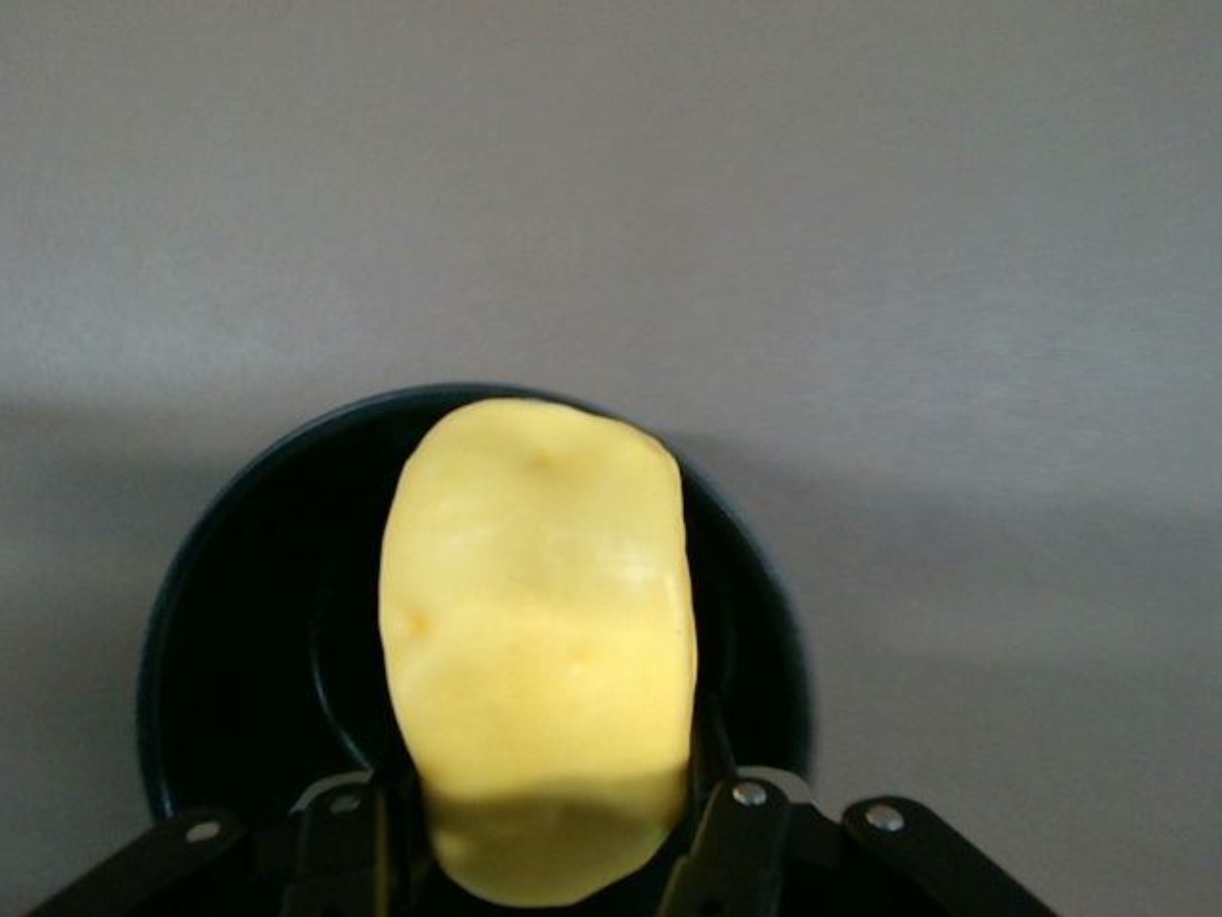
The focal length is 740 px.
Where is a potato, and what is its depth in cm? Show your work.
Location: (537, 583)
Opposite edges: (386, 666), (694, 635)
Span in pixels = √((694 − 386)² + (666 − 635)²) = 310 px
True span ≈ 5.1 cm
Depth = focal length × true span / span in pixels = 740 × 5.1 / 310 = 12.2 cm
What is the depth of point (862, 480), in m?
0.261
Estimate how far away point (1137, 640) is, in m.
0.258
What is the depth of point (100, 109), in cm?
27.0
